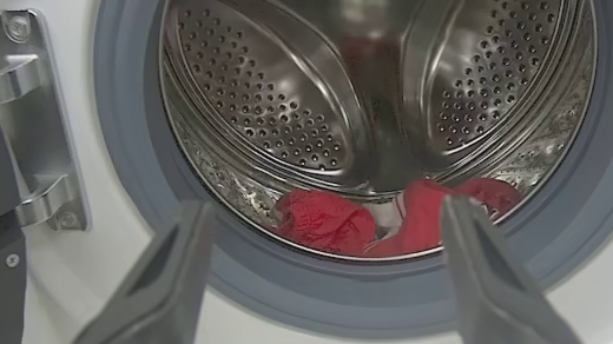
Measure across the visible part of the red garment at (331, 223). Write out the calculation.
True span ~ 10.6 cm
Edge pixels: (276, 209), (375, 234)
Span in the image = sqrt((375 - 276)**2 + (234 - 209)**2) = 102 px
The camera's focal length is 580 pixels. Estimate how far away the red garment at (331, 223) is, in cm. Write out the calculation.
Distance from the camera = focal length * true span / span in the image = 580 * 10.6 / 102 = 60.3 cm
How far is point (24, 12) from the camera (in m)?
0.33
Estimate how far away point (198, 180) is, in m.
0.44
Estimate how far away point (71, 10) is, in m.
0.33
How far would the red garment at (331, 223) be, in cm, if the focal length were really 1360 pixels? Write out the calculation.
Distance from the camera = focal length * true span / span in the image = 1360 * 10.6 / 102 = 141.3 cm
